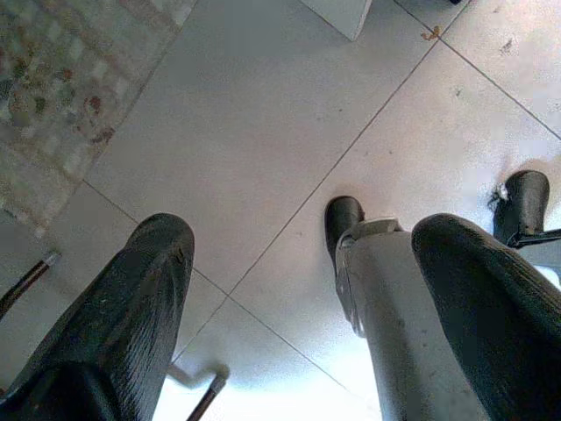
- What's the range from the camera to pixel (190,103) (millimetres)? Roughly is fine.
- Looks like 613 mm.
- What's the straight distance from pixel (53,104) over to pixel (418,168) (millimetres)? Roughly is fine.
- roughly 655 mm
- Estimate depth: pixel (297,105). (Unit: millimetres) Roughly is fine.
- Estimated at 591 mm.
- Work out how far pixel (418,168) is from the camera's viewpoint. (Unit: millimetres) Roughly is fine.
- It's about 593 mm away.
- Find the distance between pixel (219,177) and the camera. (Unit: millimetres) Roughly is fine.
- The depth is 626 mm.
- I want to know how far pixel (534,209) is from pixel (45,100). (Unit: millimetres) Roughly is fine.
- approx 867 mm
